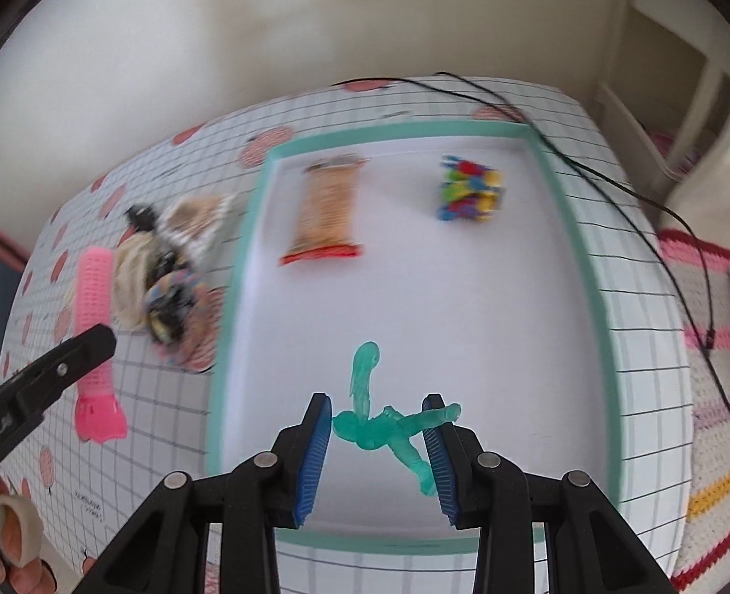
Input: Which is the far one, the spot at pixel (125, 177) or the spot at pixel (323, 383)?
Output: the spot at pixel (125, 177)
Input: Tell me how far into the scene the spot at pixel (370, 559) sits, measured from the camera. Give it in inches.
Output: 5.1 inches
Input: How far does the camera sit from the spot at pixel (150, 199), in inches?
Output: 12.8 inches
Input: From where this photo was taken, how far away is the spot at pixel (131, 398), in inches?
Output: 8.0 inches
Input: What distance is the spot at pixel (299, 104) from the camera at, in inches?
Output: 13.1 inches
Input: distance from camera to the spot at pixel (375, 186), in inches?
Output: 9.3 inches
